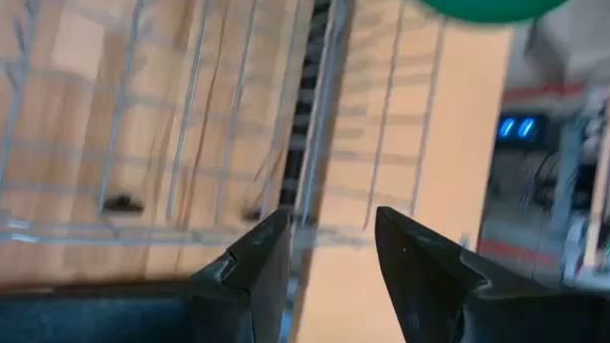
Input: Quick one: depth of the spot at (206, 80) in m?
Output: 0.423
Input: Quick one: depth of the spot at (267, 80) in m?
Output: 0.483
Input: Quick one: depth of the spot at (564, 107) in m?
Output: 2.575
Input: Quick one: depth of the spot at (576, 38) in m?
Output: 3.779
